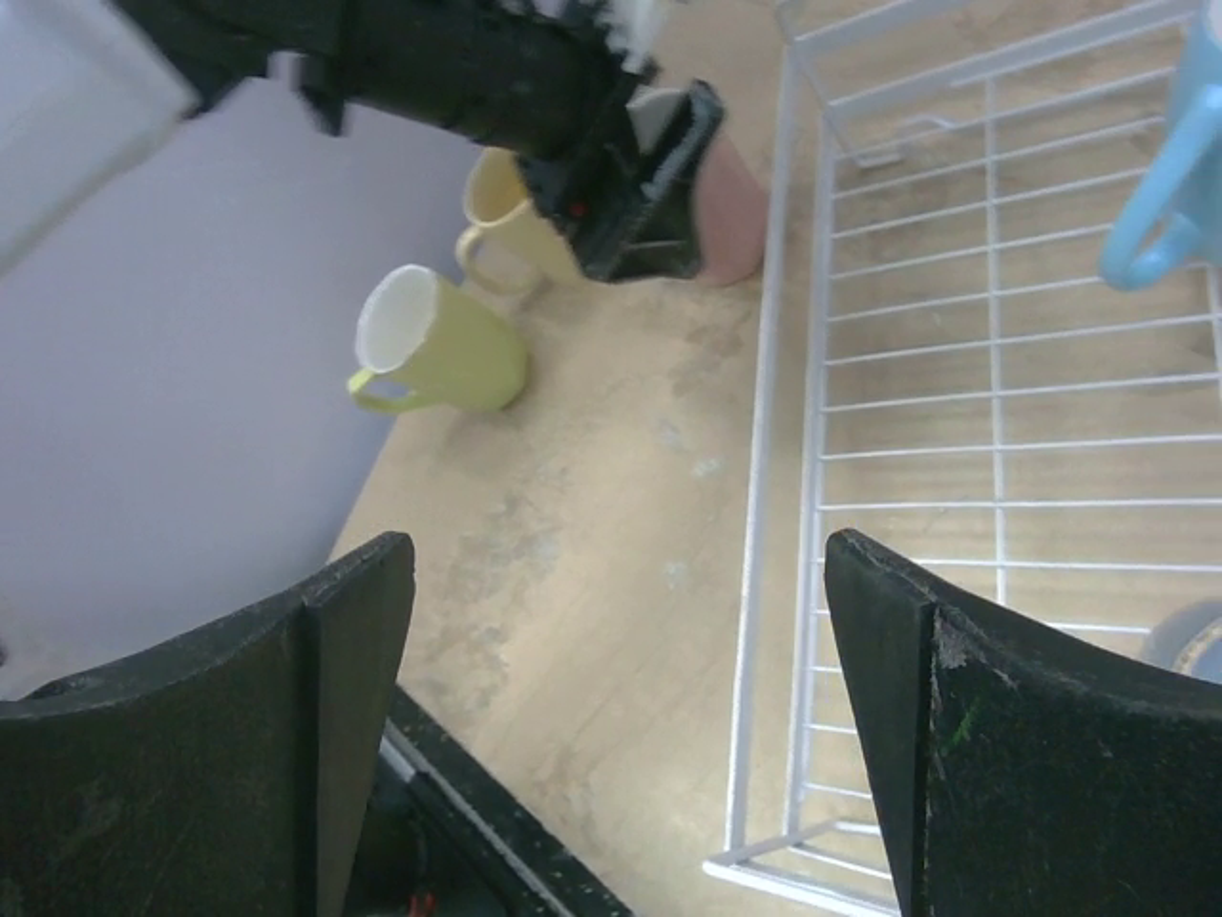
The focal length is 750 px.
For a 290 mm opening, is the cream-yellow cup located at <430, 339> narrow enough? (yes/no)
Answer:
Yes
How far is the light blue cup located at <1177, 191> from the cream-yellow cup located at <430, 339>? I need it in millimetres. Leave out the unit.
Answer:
406
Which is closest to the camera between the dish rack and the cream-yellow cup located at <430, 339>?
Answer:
dish rack
